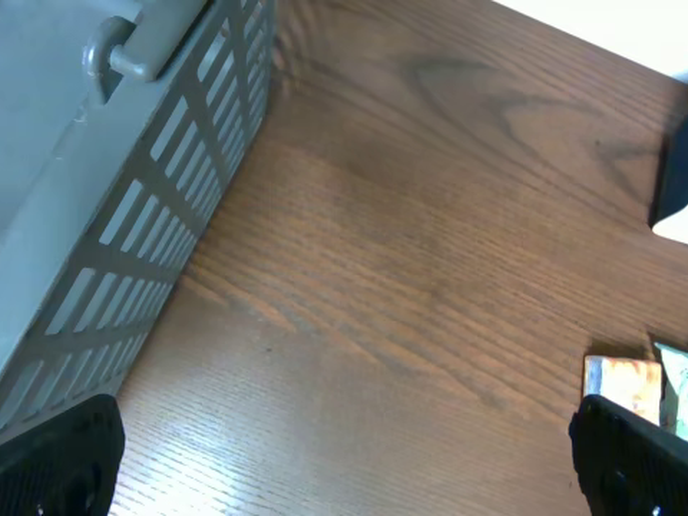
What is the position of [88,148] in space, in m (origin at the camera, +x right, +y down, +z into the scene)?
(-0.077, -0.033, 0.138)

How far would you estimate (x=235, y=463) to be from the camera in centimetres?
35.8

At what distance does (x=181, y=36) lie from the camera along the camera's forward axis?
0.146 meters

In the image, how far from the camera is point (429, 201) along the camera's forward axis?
15.87 inches

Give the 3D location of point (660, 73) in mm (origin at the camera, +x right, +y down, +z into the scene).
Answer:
(304, -177, 444)

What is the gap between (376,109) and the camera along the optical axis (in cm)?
41.1

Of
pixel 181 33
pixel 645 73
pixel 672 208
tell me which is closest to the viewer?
pixel 181 33

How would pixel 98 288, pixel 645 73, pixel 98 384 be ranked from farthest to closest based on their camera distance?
pixel 645 73
pixel 98 384
pixel 98 288

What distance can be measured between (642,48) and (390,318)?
1.129ft

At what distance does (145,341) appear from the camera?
1.186ft

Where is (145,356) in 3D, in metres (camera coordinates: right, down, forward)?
(-0.155, 0.077, 0.362)

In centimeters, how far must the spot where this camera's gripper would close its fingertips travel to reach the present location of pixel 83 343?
15.5

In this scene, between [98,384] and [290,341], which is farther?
[290,341]

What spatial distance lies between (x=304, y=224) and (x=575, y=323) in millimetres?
248

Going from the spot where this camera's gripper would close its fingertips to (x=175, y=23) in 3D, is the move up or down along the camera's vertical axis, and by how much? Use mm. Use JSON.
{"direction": "up", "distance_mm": 105}

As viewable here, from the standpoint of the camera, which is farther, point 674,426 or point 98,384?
point 674,426

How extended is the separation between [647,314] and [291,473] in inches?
13.13

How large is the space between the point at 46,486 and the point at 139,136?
10.2cm

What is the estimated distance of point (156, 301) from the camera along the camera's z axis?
0.311m

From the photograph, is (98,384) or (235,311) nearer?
(98,384)

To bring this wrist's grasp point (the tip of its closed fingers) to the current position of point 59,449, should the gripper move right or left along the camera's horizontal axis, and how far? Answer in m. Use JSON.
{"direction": "left", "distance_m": 0.048}

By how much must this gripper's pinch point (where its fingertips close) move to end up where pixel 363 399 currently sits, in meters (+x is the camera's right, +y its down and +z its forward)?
(0.016, 0.080, 0.279)

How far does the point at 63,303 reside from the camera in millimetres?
159

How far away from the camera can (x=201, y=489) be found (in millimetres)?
353

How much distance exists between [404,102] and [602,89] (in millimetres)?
192

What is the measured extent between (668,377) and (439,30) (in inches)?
14.03

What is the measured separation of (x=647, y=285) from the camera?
1.350 feet
